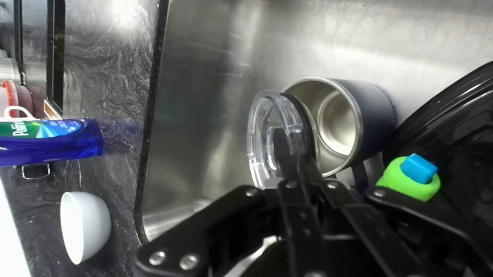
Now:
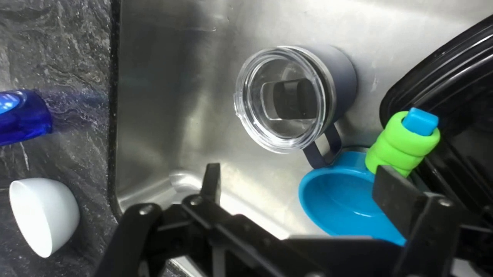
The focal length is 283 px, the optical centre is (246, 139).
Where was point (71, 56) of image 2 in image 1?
[122, 92]
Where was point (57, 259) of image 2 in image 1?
[86, 270]
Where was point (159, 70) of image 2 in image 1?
[190, 107]
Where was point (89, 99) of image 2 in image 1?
[130, 126]
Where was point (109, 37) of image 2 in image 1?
[149, 77]
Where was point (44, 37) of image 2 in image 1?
[106, 78]
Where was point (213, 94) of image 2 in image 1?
[236, 131]
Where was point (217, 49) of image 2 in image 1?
[242, 91]
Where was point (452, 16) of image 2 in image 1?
[447, 65]
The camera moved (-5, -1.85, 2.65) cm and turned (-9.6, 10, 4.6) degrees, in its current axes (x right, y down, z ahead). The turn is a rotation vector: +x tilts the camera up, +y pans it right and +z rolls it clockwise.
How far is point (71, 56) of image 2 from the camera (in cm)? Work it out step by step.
Match in image 1: (122, 92)
Lens distortion: small
With the camera's turn undone = (122, 92) rotated by (9.6, -10, -4.6) degrees = (44, 48)
Shift in x = 44 − 71 = -27 px
Pixels from centre = 44 − 246 = -202 px
Depth = (focal length × move right − pixels from centre × move ahead) ÷ shift = (283 × (-5) − (-202) × 2.65) ÷ (-27) = (-1415 − (-535.3)) ÷ (-27) = -879.7 ÷ (-27) = 32.6 cm
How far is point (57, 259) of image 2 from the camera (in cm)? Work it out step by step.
Match in image 1: (86, 270)
Lens distortion: small
With the camera's turn undone = (86, 270) rotated by (9.6, -10, -4.6) degrees = (38, 242)
Shift in x = 38 − 57 = -19 px
Pixels from centre = 38 − 246 = -208 px
Depth = (focal length × move right − pixels from centre × move ahead) ÷ shift = (283 × (-5) − (-208) × 2.65) ÷ (-19) = (-1415 − (-551.2)) ÷ (-19) = -863.8 ÷ (-19) = 45.5 cm
